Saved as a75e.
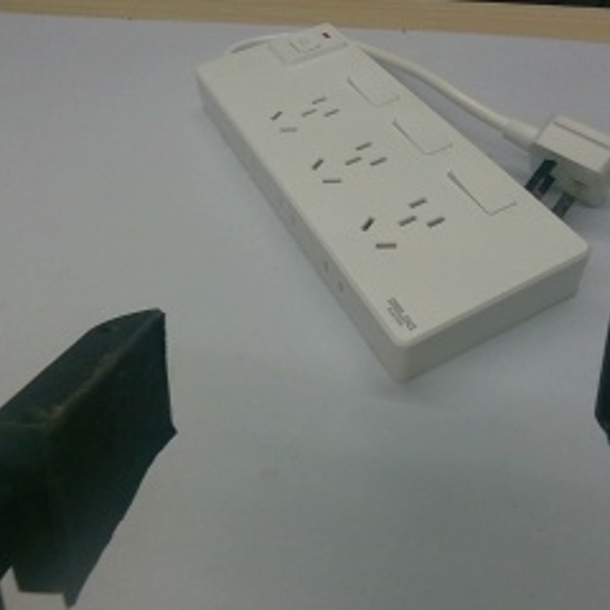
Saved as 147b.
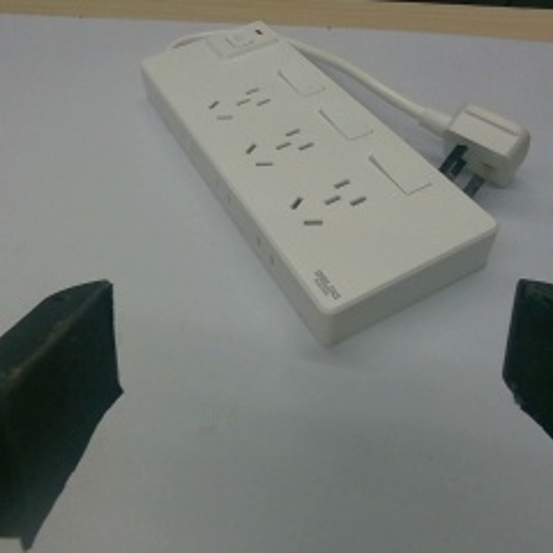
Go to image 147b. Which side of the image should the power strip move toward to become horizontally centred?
left
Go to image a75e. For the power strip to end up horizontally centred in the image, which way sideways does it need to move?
left
